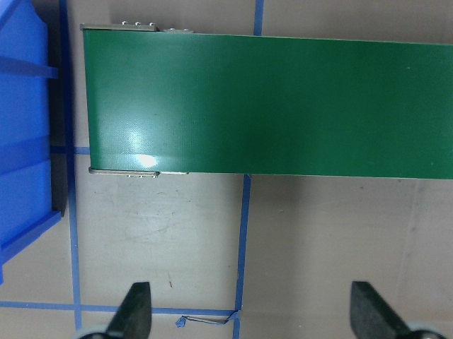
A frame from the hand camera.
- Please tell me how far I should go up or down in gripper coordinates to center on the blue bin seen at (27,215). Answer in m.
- 0.02m down.
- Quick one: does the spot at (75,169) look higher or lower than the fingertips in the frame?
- Higher.
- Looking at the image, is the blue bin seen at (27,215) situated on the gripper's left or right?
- Left.
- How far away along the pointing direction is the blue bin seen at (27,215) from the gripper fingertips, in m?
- Approx. 0.23m.
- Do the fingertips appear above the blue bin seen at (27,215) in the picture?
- No.
